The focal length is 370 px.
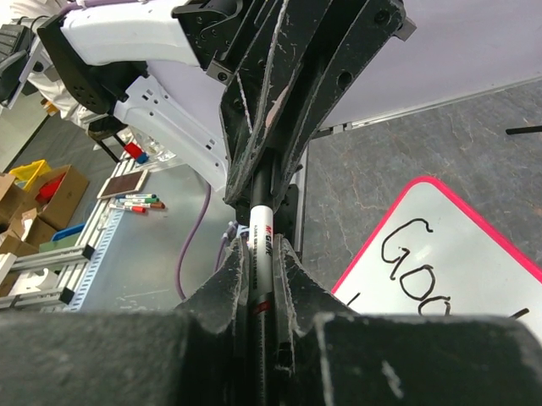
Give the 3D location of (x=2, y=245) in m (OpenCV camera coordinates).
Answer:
(-1.050, 0.167, 1.408)

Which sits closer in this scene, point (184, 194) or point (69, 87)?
point (69, 87)

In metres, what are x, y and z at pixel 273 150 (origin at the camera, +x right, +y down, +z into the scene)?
(0.001, -0.026, 0.182)

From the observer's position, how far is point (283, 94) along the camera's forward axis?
0.176 meters

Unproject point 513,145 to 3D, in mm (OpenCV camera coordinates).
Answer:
(370, -87, 558)

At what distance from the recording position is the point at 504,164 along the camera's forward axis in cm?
54.3

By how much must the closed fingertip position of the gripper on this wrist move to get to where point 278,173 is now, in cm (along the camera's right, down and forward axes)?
(0.6, -3.2, 3.2)

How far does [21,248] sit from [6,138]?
337.6 cm

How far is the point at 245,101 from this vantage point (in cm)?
19.8

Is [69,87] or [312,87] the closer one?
[312,87]

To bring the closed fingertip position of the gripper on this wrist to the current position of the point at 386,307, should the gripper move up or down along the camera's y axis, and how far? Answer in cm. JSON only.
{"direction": "down", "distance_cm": 8.1}

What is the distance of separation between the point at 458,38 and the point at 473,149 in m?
0.224

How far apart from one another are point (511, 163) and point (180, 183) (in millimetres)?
653

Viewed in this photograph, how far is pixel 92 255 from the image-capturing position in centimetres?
82.8

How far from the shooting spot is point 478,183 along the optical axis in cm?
54.2

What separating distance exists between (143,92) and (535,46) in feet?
2.222

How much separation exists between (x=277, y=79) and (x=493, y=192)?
0.472 metres

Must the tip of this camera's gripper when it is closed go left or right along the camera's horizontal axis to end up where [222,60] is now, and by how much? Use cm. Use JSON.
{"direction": "left", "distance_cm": 2.7}

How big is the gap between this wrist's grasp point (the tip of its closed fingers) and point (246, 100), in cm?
9.0

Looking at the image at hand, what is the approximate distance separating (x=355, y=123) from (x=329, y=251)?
0.328 m

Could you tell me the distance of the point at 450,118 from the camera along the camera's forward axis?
2.120 ft

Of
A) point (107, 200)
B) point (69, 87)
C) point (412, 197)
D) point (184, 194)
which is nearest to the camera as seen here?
point (412, 197)

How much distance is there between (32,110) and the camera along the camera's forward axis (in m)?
4.319

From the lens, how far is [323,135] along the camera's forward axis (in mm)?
784

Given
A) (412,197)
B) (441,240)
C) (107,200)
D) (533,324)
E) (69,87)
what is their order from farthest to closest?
(107,200), (69,87), (412,197), (441,240), (533,324)

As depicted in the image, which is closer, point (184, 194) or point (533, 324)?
point (533, 324)

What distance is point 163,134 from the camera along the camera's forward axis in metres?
0.480
